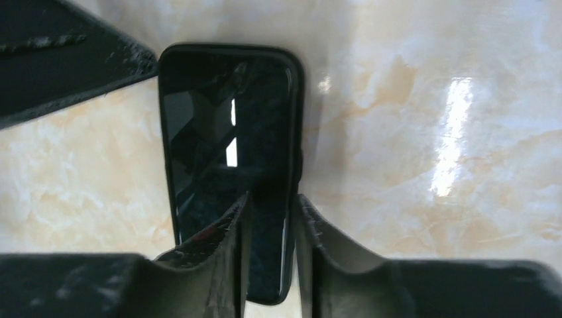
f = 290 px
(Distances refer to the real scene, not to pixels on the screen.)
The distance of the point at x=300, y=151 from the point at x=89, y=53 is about 105 mm.
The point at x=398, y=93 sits 133 mm from the camera.
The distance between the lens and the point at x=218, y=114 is 147 mm.
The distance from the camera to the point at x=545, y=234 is 133 mm.
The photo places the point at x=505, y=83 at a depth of 120 mm.
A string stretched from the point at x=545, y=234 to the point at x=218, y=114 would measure 167 mm.
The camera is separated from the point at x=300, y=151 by 151 mm.
